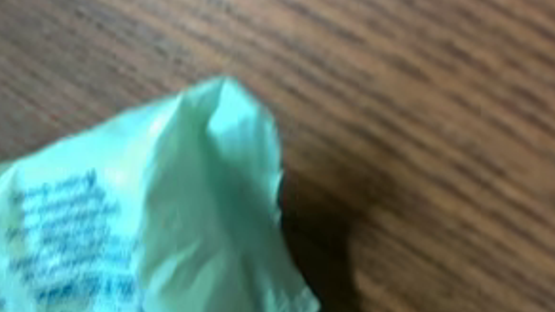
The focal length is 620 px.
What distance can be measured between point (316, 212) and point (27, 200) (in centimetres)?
4.5

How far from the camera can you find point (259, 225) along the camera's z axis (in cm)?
8.3

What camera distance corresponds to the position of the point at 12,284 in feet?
0.281

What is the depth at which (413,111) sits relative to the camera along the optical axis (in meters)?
0.096

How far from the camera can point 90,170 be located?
7.6 cm

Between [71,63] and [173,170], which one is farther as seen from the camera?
[71,63]

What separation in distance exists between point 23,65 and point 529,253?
94 mm

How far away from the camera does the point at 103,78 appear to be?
0.111 m

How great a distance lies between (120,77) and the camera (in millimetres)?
110

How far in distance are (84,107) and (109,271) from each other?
44mm

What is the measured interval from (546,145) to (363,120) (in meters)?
0.026

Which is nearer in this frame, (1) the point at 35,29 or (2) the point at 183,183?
(2) the point at 183,183

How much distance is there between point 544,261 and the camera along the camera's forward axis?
0.301 feet

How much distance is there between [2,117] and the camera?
0.386 feet

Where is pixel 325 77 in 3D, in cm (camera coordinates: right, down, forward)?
(0.7, -1.2, 9.9)

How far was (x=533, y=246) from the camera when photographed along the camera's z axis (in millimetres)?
92

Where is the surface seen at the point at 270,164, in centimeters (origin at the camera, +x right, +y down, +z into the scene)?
(-0.1, 0.1, 8.2)

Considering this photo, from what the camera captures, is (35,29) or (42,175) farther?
(35,29)

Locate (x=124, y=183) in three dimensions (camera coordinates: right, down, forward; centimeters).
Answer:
(-1.9, 0.3, 7.4)

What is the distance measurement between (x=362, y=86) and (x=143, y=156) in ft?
0.129
